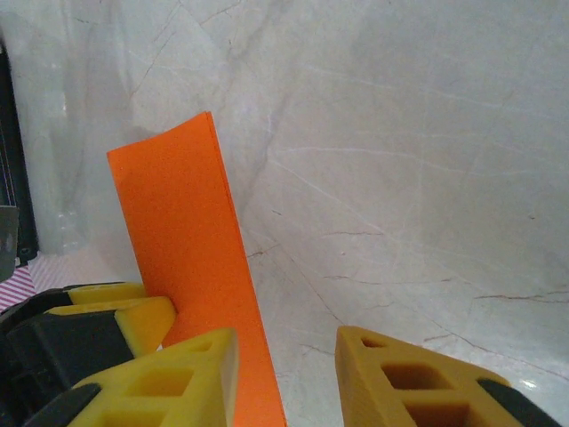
Q: For a student exercise: find the displacement, in the gripper frame, from the fingertips to the orange paper at (171,180). No need to be exact. Say it as you would aloud.
A: Left by sixty millimetres; up by seven millimetres; forward by one hundred seven millimetres
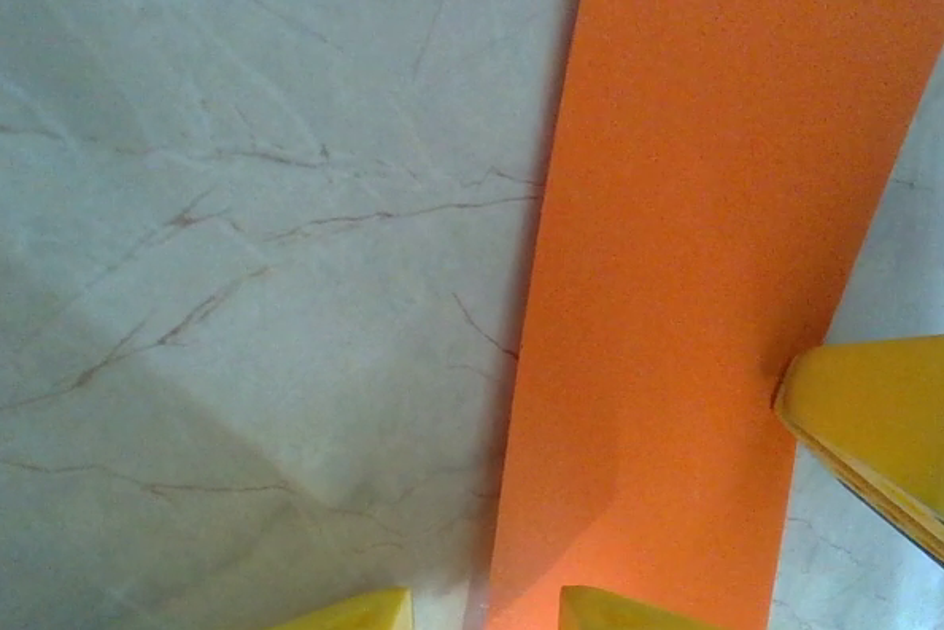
Q: For a student exercise: find the displacement, in the gripper frame, from the fingertips to the paper at (731,131). No need to be exact. Say it as you would aloud.
A: Right by forty-three millimetres; up by sixty-four millimetres; forward by forty-nine millimetres
